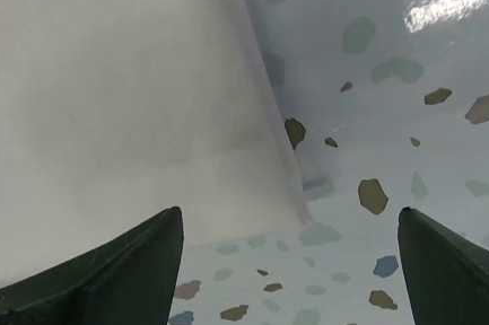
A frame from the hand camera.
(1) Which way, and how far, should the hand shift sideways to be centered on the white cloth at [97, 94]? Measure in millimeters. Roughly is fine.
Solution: 77 mm to the left
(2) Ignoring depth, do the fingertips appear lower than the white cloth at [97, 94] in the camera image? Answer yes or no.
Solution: Yes
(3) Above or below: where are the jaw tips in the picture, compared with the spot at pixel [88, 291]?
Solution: Above
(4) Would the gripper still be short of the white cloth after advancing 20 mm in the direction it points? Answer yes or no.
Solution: Yes
